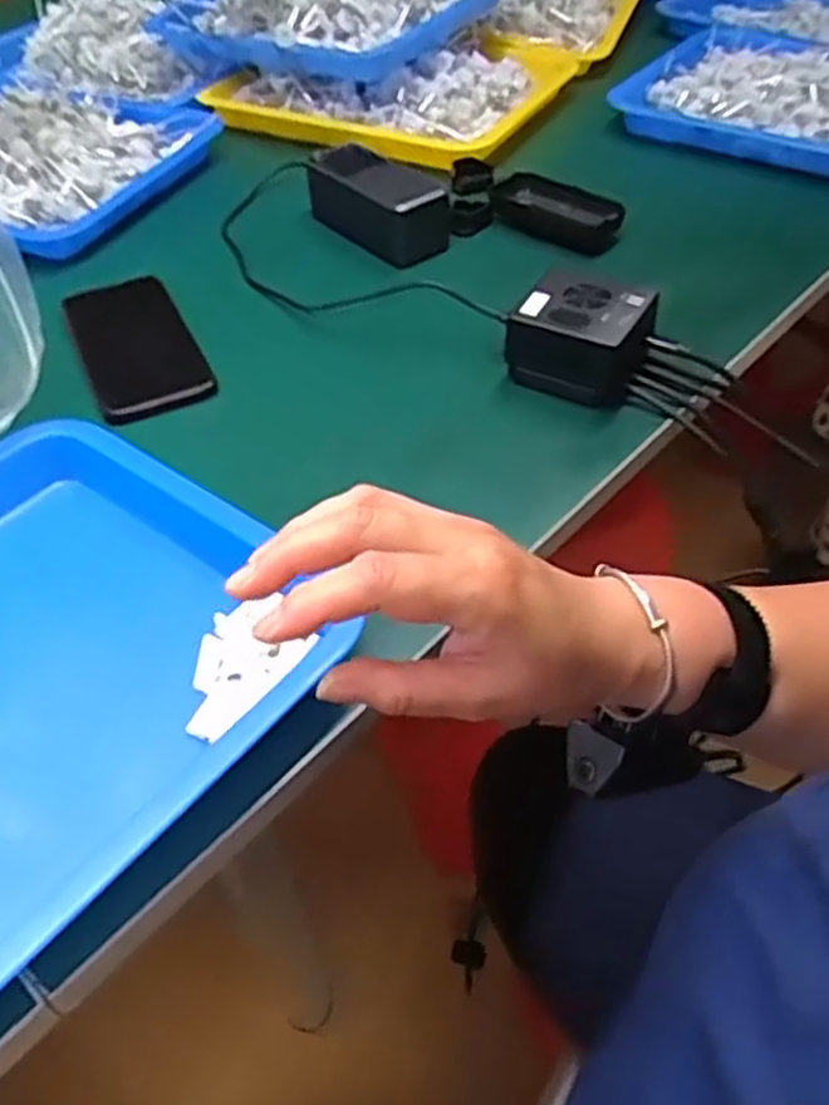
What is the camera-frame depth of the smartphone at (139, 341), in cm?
63.1
